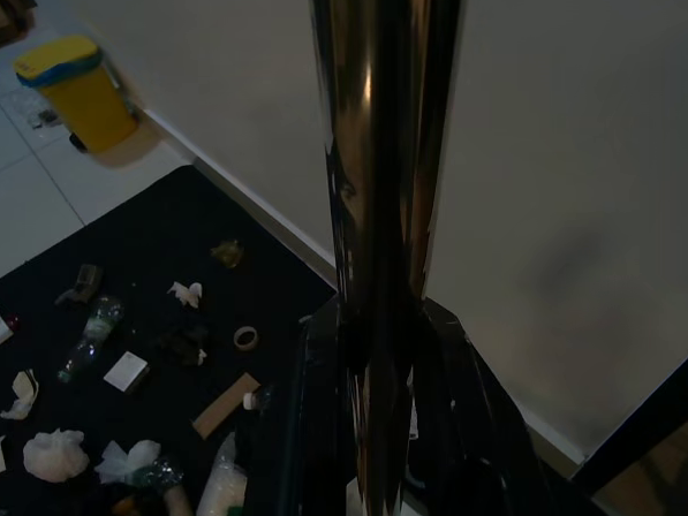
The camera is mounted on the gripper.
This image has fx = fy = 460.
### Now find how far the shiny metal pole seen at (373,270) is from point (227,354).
My estimate is 938 millimetres.

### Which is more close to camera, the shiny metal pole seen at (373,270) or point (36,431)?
It's the shiny metal pole seen at (373,270).

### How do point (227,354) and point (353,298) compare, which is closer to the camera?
Point (353,298), by the look of it.

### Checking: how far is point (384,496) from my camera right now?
121 millimetres.

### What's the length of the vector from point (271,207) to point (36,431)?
It comes to 650 millimetres.

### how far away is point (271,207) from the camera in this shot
Depth: 1079 millimetres.

